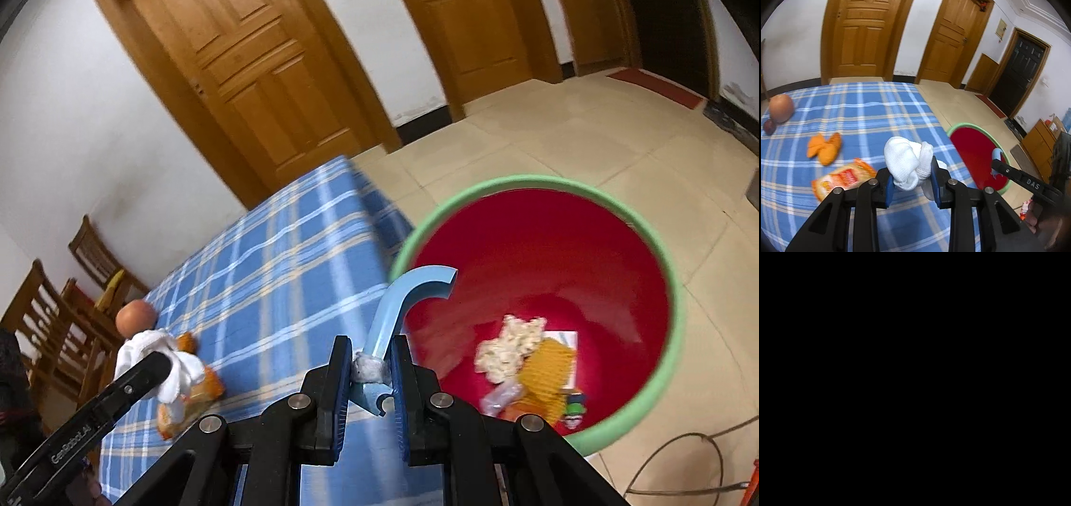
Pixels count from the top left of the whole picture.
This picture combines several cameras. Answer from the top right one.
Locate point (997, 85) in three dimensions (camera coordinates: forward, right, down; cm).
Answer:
(230.9, 194.0, -97.6)

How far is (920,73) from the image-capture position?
1.692 metres

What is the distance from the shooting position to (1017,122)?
1.874 m

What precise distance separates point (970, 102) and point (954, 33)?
1.247 metres

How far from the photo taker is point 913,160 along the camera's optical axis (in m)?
0.099

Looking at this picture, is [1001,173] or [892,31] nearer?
[1001,173]

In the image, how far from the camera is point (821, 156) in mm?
141

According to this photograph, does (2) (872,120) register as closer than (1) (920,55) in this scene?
Yes

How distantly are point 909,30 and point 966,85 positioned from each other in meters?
1.581

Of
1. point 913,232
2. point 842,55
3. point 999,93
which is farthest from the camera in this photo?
point 999,93

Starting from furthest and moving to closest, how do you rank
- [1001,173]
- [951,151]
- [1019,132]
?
[1019,132] > [951,151] > [1001,173]

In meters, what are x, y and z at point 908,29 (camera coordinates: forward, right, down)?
(1.124, -0.090, -1.164)

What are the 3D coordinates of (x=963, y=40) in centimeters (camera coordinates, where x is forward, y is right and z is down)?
(165.9, 84.5, -152.9)

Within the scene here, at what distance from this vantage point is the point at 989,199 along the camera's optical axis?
0.052 meters

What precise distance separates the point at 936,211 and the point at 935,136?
0.158 m

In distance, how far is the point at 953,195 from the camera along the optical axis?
65mm

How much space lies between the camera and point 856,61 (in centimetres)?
136.6

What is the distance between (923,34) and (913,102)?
4.703 feet

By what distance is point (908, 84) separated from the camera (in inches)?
16.40

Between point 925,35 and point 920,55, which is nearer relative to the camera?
point 925,35

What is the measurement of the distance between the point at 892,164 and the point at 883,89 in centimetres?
29.7

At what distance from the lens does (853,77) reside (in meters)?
1.499

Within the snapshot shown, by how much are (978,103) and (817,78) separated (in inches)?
102.92
